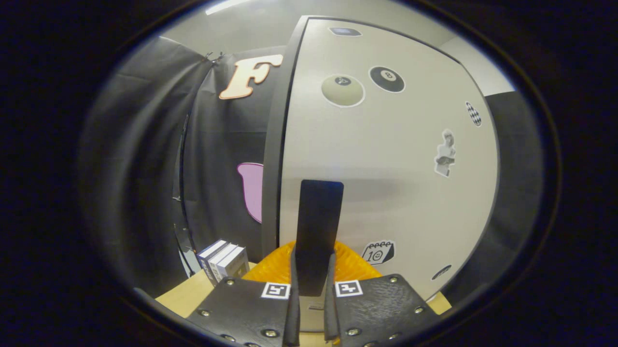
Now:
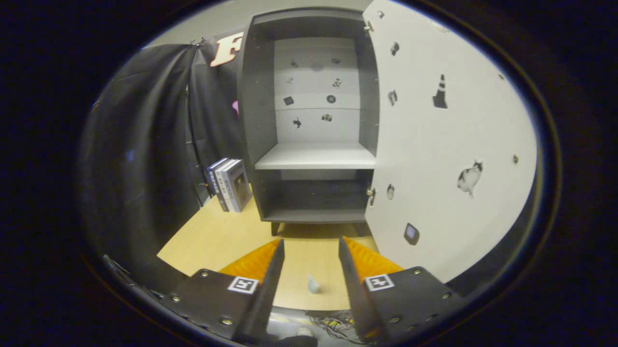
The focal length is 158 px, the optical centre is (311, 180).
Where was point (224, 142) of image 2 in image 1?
[221, 211]
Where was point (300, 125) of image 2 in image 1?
hidden
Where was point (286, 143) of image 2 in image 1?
hidden
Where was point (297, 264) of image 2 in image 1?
out of view
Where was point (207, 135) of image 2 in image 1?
[201, 196]
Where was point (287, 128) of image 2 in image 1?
hidden
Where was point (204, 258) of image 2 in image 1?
out of view
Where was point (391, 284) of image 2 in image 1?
on the gripper
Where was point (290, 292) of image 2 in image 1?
out of view
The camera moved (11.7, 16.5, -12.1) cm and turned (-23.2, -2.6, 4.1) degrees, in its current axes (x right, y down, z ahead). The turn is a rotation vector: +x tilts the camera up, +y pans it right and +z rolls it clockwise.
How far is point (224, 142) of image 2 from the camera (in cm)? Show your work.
Same point in image 1: (221, 211)
Lens distortion: too large to triangulate
Depth by eye: about 72.4 cm
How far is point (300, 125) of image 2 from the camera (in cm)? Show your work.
Same point in image 1: hidden, so can't triangulate
Depth by eye: about 60.7 cm
